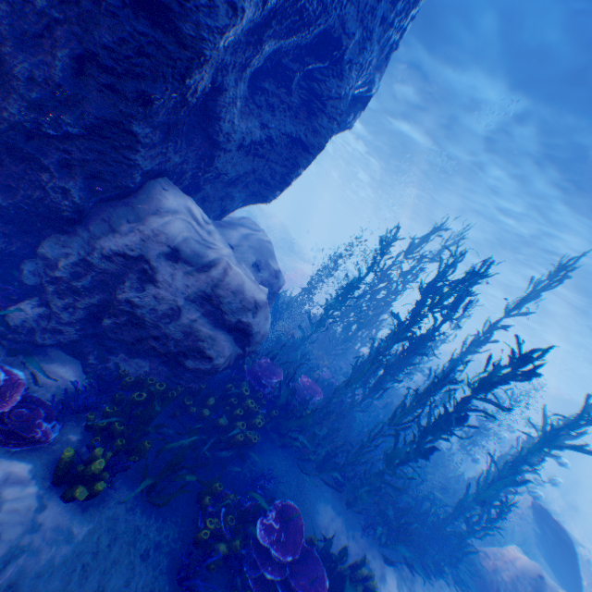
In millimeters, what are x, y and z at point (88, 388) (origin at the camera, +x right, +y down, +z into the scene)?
(-3431, 1536, 4891)

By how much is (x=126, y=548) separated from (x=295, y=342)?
6.69 meters

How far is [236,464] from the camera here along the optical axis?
19.6 feet

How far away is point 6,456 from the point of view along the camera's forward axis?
352 centimetres

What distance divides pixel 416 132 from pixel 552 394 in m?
31.7

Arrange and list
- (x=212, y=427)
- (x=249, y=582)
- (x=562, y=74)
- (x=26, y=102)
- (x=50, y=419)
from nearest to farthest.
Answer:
1. (x=26, y=102)
2. (x=50, y=419)
3. (x=249, y=582)
4. (x=212, y=427)
5. (x=562, y=74)

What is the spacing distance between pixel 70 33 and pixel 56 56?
0.29 meters

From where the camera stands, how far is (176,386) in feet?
18.1

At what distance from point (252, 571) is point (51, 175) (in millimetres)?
6398

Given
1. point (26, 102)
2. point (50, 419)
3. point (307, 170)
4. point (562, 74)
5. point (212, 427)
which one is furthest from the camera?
point (307, 170)

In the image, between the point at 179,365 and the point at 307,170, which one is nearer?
the point at 179,365

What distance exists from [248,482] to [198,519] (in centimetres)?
116

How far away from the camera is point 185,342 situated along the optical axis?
16.3 ft

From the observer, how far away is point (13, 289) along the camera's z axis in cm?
495

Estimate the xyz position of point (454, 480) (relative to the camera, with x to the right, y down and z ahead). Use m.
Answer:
(6.28, 7.31, 11.72)

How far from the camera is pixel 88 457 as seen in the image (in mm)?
3920

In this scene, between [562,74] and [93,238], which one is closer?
[93,238]

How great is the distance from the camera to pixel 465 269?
3372 centimetres

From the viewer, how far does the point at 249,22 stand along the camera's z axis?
3918 mm

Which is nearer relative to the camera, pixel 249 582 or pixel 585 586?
pixel 249 582

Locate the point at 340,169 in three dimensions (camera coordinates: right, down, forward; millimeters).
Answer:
(5788, -16289, 38188)

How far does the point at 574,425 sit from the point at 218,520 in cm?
847

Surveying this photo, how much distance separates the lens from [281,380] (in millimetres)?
8070
